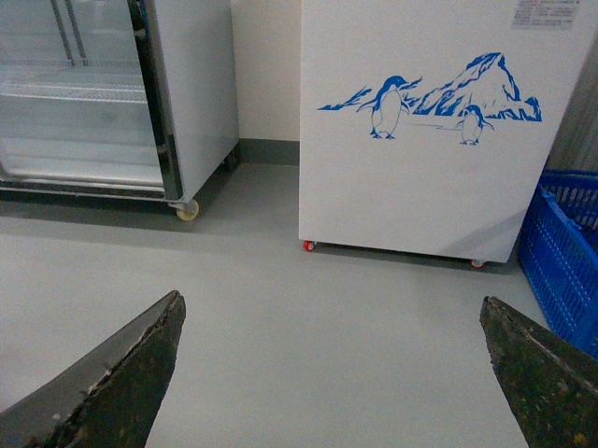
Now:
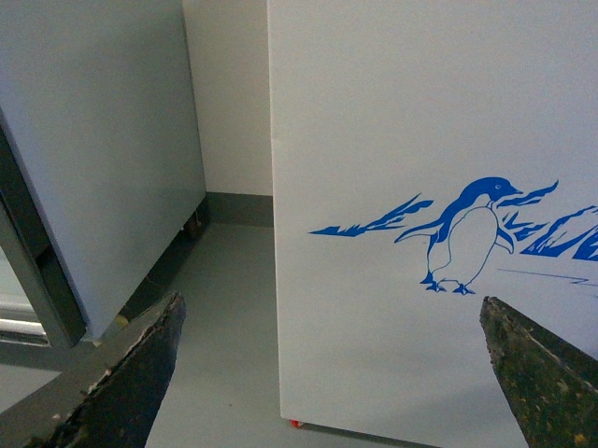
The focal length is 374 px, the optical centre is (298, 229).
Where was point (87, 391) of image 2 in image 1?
on the gripper
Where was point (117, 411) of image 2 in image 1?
on the gripper
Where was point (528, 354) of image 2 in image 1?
on the gripper
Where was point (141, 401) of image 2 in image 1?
on the gripper
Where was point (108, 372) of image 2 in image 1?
on the gripper
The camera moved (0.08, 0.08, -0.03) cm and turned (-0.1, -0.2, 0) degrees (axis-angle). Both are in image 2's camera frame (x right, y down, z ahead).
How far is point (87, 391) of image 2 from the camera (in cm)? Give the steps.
Match in image 1: it moves with the camera, so can't triangulate
Estimated depth ≈ 6.3 cm
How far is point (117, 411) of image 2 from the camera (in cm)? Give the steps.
Match in image 1: it moves with the camera, so can't triangulate
Estimated depth ≈ 7.0 cm
